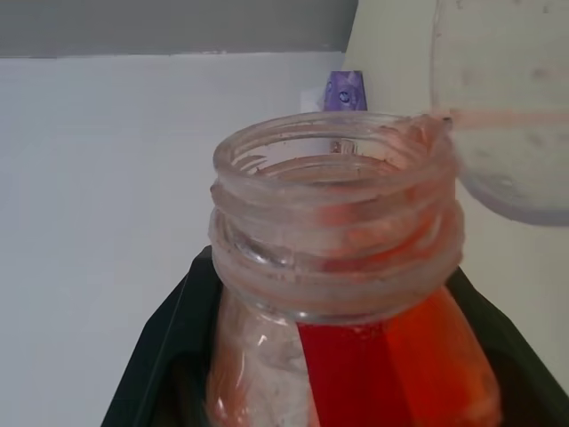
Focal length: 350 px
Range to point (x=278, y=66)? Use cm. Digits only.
81
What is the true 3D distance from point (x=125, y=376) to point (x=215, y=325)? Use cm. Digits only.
2
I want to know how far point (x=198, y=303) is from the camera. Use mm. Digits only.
67
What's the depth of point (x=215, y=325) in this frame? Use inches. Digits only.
3
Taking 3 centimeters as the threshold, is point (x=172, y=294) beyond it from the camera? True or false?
True.
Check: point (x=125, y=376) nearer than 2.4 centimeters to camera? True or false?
False.
